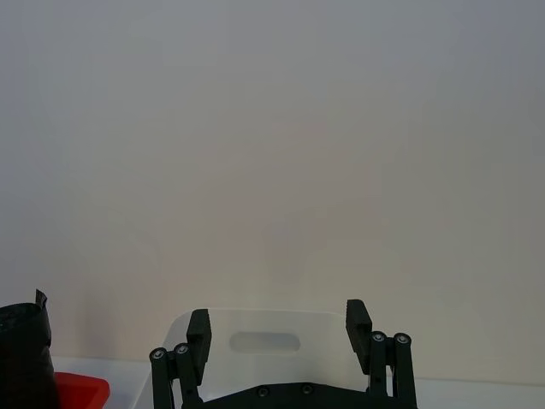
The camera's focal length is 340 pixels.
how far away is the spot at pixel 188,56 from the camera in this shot 31.2 cm
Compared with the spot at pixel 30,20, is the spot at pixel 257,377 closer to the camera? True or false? false
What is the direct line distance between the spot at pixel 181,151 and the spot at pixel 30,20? 17.9 cm
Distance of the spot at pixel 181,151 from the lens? 34.3 cm
